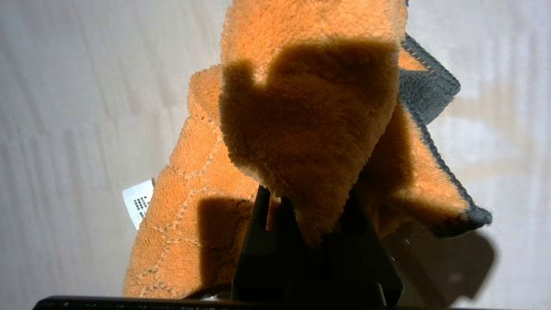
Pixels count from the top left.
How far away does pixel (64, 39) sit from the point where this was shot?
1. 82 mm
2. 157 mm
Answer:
2. 157 mm
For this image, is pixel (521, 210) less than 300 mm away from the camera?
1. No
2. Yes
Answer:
2. Yes
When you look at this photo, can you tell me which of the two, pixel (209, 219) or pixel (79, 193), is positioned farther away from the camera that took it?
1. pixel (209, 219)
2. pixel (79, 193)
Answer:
2. pixel (79, 193)
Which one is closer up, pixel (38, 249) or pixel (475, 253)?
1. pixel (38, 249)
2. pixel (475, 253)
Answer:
2. pixel (475, 253)
